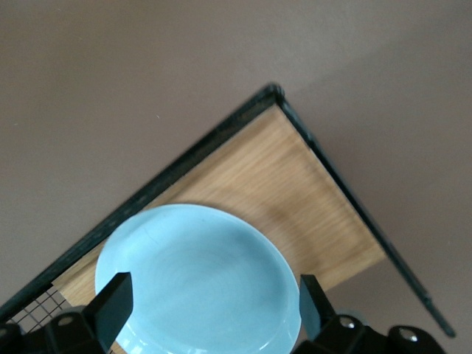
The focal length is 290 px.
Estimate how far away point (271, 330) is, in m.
0.236
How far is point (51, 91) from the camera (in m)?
0.412
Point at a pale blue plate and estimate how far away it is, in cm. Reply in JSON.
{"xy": [215, 289], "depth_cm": 24.3}
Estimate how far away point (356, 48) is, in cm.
33.7
